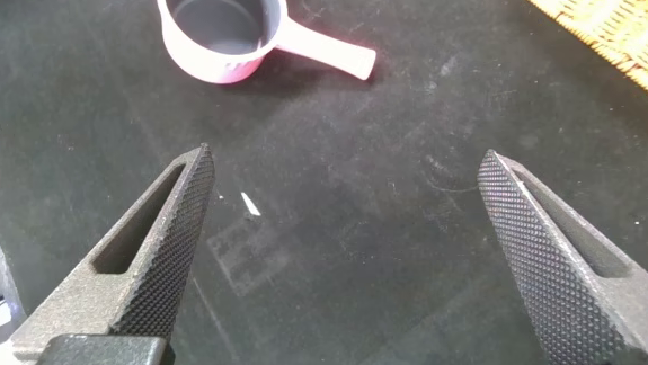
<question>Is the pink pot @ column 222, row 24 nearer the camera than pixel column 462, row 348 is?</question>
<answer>no</answer>
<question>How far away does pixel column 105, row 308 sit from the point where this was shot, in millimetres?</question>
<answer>approximately 77 mm</answer>
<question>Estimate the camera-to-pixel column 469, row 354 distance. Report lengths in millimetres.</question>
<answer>approximately 226 mm</answer>
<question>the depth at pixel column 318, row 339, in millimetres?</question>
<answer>approximately 240 mm</answer>
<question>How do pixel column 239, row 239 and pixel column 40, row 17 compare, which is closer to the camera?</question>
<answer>pixel column 239, row 239</answer>
